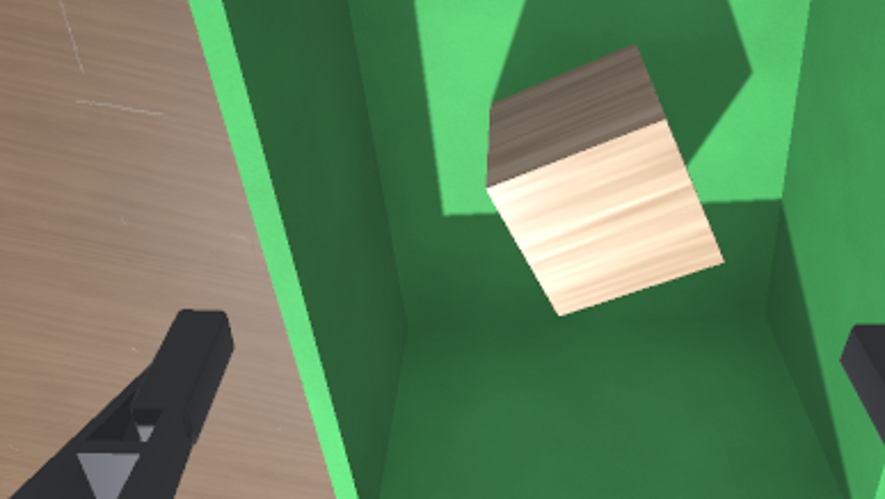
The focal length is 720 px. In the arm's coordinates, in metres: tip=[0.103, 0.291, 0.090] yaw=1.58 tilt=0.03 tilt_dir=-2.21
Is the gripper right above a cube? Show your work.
Cube: at (595, 184)
Where the gripper would land: (523, 35)
Offset right in the image ≈ 0.018 m
Offset up in the image ≈ -0.020 m
Image right, in the arm's axes = (cos(yaw), sin(yaw)) = (cos(1.58), sin(1.58)) = (-0.009, 1.000)
Image up, in the arm's axes = (-sin(yaw), cos(yaw)) = (-1.000, -0.009)
Move = offset right · image right + offset up · image up = 0.018 · (-0.009, 1.000) + (-0.020) · (-1.000, -0.009) = (0.020, 0.018) m
Goal = tip + move = (0.103, 0.291) + (0.020, 0.018) = (0.123, 0.309) m
Length of the move = √(0.020² + 0.018²) = 0.027 m
Lined up (within 0.02 m)? 0.027 ≥ 0.02, so no
